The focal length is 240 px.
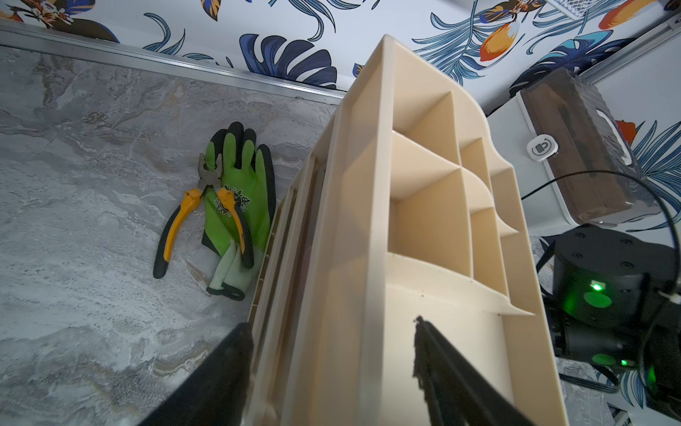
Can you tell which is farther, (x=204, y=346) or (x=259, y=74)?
(x=259, y=74)

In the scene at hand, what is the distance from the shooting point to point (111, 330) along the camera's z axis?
0.249 meters

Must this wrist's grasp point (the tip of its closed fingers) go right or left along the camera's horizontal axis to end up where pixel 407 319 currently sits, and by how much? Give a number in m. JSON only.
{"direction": "right", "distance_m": 0.044}

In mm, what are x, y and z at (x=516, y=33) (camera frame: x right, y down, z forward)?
(372, -321, 486)

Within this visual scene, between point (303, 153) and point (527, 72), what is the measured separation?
610 mm

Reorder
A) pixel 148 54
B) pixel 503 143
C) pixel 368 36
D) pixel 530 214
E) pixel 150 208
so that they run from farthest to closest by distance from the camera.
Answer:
pixel 503 143, pixel 530 214, pixel 368 36, pixel 148 54, pixel 150 208

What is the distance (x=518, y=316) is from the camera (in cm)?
17.0

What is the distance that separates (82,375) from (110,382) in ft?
0.082

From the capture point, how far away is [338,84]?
53.3 cm

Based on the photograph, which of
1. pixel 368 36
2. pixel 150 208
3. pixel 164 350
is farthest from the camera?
pixel 368 36

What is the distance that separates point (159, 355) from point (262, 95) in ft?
1.242

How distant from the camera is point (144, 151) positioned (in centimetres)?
31.8

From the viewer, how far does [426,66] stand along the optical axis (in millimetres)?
154

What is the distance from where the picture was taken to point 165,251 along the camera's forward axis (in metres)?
0.283

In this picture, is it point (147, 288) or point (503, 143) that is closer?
point (147, 288)

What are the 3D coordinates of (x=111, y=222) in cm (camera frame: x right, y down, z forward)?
(-26.3, 2.3, 27.9)

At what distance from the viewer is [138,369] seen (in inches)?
9.78

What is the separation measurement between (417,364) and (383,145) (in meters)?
0.088

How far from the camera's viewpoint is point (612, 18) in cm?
49.1

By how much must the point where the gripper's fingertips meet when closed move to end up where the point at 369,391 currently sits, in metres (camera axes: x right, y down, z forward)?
(0.010, 0.002, -0.026)

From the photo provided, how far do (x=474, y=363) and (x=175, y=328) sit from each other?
0.984 feet

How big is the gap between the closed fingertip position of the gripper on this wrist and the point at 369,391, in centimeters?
2.8

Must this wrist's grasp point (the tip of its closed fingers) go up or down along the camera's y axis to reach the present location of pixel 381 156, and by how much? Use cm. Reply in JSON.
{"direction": "up", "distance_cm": 6.9}

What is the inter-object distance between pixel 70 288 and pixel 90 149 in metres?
0.155

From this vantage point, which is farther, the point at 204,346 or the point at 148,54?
the point at 148,54

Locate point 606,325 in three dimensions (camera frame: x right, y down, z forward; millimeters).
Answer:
(237, 102, 207)

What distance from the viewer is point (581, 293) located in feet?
0.686
